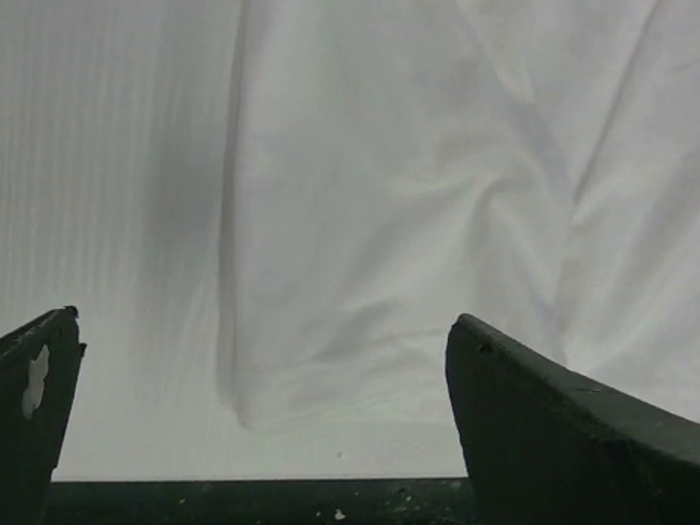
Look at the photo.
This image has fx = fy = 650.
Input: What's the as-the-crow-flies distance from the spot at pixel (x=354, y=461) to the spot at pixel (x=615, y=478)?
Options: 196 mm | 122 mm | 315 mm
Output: 196 mm
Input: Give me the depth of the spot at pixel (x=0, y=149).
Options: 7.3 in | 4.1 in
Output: 7.3 in
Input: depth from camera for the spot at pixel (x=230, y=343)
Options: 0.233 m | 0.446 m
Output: 0.233 m
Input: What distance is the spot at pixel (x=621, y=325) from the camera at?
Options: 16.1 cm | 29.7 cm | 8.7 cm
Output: 29.7 cm
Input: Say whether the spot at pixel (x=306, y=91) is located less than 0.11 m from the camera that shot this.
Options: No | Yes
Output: No
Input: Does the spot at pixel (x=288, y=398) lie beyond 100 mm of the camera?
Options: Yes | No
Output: Yes
